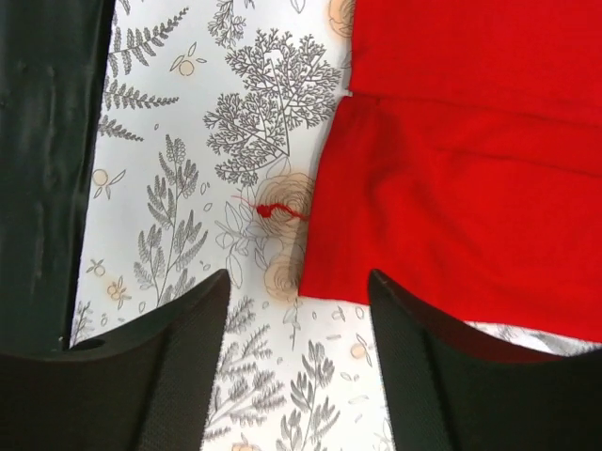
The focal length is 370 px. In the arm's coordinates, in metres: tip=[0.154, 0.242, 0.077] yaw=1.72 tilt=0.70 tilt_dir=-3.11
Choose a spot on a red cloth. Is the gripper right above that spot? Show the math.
Red cloth: at (458, 183)
Going straight down, the gripper lands at: (288, 244)
Error right in the picture ≈ 0.095 m
Error up in the picture ≈ 0.034 m
Picture right, in the arm's axes = (cos(yaw), sin(yaw)) = (cos(1.72), sin(1.72)) = (-0.149, 0.989)
Picture up, in the arm's axes = (-sin(yaw), cos(yaw)) = (-0.989, -0.149)
Move = error right × picture right + error up × picture up = 0.095 × (-0.149, 0.989) + 0.034 × (-0.989, -0.149) = (-0.048, 0.089) m
Target = tip + move = (0.154, 0.242) + (-0.048, 0.089) = (0.106, 0.331) m
Length of the move = √((-0.048)² + 0.089²) = 0.101 m
Lined up (within 0.02 m)? 0.101 ≥ 0.02, so no
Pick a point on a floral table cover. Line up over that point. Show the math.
Floral table cover: at (224, 88)
Going straight down, the gripper lands at: (288, 244)
Error right in the picture ≈ -0.033 m
Error up in the picture ≈ 0.083 m
Picture right, in the arm's axes = (cos(yaw), sin(yaw)) = (cos(1.72), sin(1.72)) = (-0.149, 0.989)
Picture up, in the arm's axes = (-sin(yaw), cos(yaw)) = (-0.989, -0.149)
Move = error right × picture right + error up × picture up = -0.033 × (-0.149, 0.989) + 0.083 × (-0.989, -0.149) = (-0.077, -0.045) m
Target = tip + move = (0.154, 0.242) + (-0.077, -0.045) = (0.077, 0.197) m
Length of the move = √((-0.077)² + (-0.045)²) = 0.089 m
Lined up before moving (within 0.02 m)? 0.089 ≥ 0.02, so no
